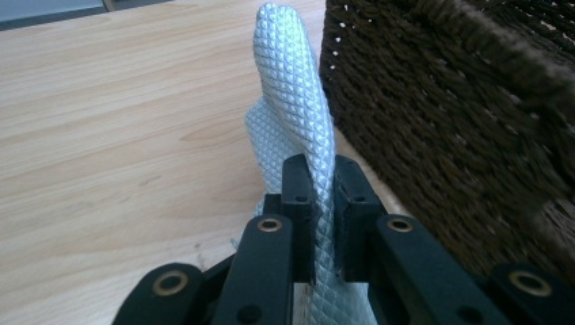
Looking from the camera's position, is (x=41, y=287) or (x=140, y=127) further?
(x=140, y=127)

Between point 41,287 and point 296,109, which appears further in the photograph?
point 41,287

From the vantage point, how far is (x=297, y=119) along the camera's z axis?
0.325 feet

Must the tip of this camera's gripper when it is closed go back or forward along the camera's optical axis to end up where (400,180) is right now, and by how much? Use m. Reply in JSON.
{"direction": "forward", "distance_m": 0.073}

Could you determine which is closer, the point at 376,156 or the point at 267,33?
the point at 267,33

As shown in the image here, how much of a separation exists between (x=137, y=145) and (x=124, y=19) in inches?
6.31

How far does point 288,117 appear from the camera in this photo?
10.1cm

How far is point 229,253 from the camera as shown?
0.174 metres

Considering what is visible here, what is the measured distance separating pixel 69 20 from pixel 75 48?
4.4cm

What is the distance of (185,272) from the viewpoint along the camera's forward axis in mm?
61

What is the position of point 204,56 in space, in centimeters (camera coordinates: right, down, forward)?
(-7.6, -9.6, 26.5)

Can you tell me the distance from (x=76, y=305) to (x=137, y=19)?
259 millimetres

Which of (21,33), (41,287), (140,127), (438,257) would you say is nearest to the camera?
(438,257)

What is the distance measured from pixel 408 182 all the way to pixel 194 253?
13.6cm

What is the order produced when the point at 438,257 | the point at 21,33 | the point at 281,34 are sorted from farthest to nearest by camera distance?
1. the point at 21,33
2. the point at 281,34
3. the point at 438,257

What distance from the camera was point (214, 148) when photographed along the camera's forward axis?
213mm

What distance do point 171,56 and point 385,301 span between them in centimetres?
26.5

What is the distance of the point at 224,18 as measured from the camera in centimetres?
29.8

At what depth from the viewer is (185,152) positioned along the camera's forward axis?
0.689 feet

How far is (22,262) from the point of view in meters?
0.165

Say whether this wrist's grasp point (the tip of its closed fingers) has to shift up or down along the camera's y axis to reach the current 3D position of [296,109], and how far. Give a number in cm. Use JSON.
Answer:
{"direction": "up", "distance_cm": 2.6}

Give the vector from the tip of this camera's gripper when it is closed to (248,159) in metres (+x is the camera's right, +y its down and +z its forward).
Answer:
(-0.037, -0.010, 0.096)

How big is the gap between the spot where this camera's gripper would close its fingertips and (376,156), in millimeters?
100

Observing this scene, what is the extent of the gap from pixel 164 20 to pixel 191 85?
99 millimetres

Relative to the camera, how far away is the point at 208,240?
177mm

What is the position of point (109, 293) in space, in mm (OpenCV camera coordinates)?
(-98, 71, 159)

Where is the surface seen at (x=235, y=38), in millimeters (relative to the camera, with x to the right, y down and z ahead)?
(-50, -119, 281)
